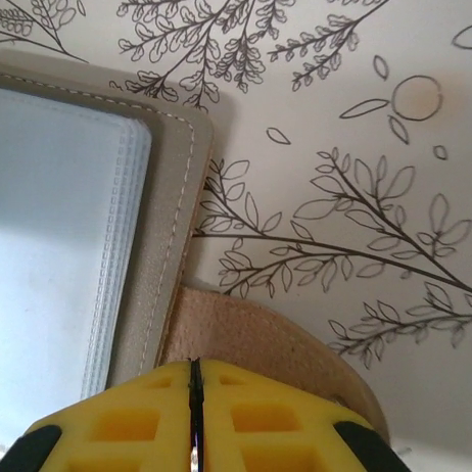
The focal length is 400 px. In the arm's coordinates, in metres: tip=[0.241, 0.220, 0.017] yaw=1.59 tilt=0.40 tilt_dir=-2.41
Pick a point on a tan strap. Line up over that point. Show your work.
Tan strap: pixel (216, 326)
Spot straight below the gripper: (203, 364)
Offset right in the image: about 0.003 m
Offset up in the image: about 0.011 m
Image right, in the arm's axes = (cos(yaw), sin(yaw)) = (cos(1.59), sin(1.59)) = (-0.019, 1.000)
Image up, in the arm's axes = (-sin(yaw), cos(yaw)) = (-1.000, -0.019)
Move = offset right * image right + offset up * image up = 0.003 * (-0.019, 1.000) + 0.011 * (-1.000, -0.019) = (-0.011, 0.003) m
Target = tip + move = (0.241, 0.220) + (-0.011, 0.003) = (0.230, 0.223) m
Distance to move = sqrt((-0.011)^2 + 0.003^2) = 0.011 m
Lined up to begin with (within 0.02 m)? 0.011 < 0.02, so yes
